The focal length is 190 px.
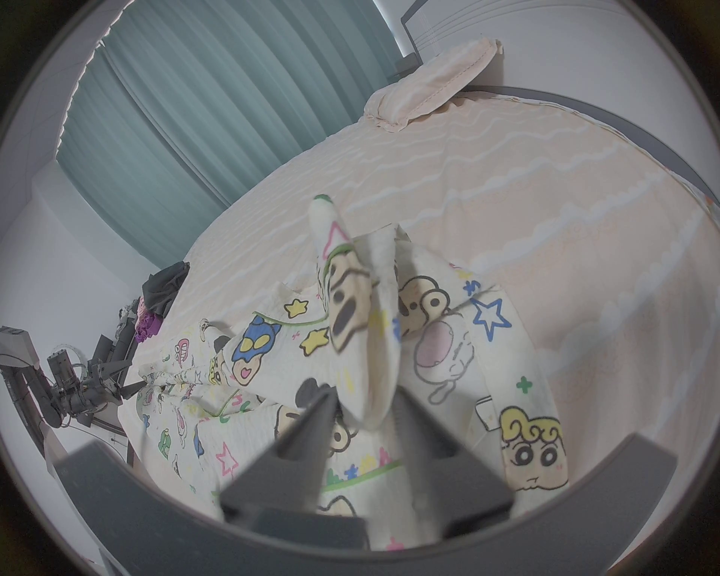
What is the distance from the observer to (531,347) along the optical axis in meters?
0.07

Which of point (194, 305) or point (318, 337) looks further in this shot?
point (194, 305)

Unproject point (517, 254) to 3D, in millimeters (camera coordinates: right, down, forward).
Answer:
(110, -24, 111)

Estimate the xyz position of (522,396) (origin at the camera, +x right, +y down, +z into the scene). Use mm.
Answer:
(77, 51, 67)

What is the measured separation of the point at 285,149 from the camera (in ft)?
3.85

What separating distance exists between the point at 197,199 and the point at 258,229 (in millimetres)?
1606

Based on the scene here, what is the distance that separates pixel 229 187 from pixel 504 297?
1.86 m

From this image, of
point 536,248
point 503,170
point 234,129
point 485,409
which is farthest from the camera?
point 234,129

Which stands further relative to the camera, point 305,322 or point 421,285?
point 305,322

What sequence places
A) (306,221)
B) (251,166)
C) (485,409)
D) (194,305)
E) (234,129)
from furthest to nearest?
(251,166) → (234,129) → (194,305) → (306,221) → (485,409)

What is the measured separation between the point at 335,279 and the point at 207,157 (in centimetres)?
183.4

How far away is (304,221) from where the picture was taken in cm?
29.8

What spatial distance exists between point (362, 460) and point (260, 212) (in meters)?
0.60

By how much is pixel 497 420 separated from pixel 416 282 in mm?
84

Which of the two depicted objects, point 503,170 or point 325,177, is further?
point 325,177

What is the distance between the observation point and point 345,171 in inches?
13.81

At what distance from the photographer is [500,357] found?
3.24 inches

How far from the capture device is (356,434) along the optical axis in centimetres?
8.8

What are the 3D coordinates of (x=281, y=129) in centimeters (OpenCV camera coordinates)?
(-54.6, -110.5, 106.1)

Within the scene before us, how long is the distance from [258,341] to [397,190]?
22.4 centimetres

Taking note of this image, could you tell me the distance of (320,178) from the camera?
40.8cm

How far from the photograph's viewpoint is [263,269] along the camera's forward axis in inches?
10.60

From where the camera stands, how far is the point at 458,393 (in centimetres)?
8.6
